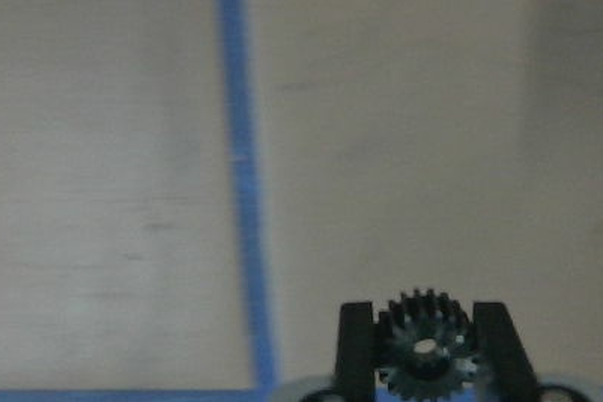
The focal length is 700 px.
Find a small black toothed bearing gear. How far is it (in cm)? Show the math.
Position in the image: (426, 336)
Endpoints: (423, 293), (429, 400)
Span in pixels = √((429 − 423)² + (400 − 293)²) = 107 px
True span ≈ 2.2 cm
Distance = focal length × true span ÷ span in pixels = 700 × 2.2 ÷ 107 = 14.4 cm
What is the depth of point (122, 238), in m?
0.26
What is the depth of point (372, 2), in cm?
23.8
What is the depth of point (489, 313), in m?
0.15
